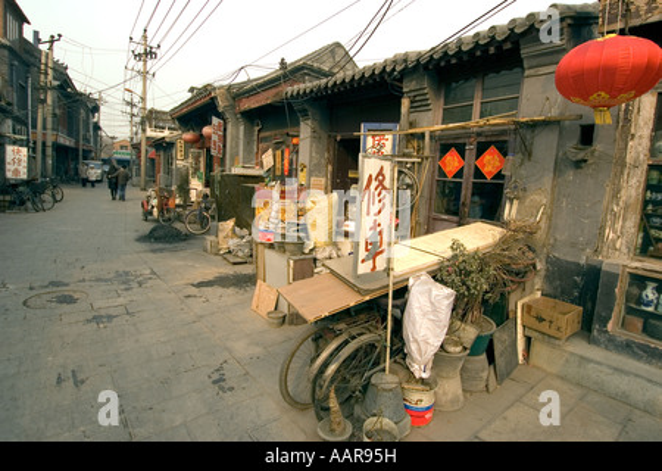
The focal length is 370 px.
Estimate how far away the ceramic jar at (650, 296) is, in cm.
464.5
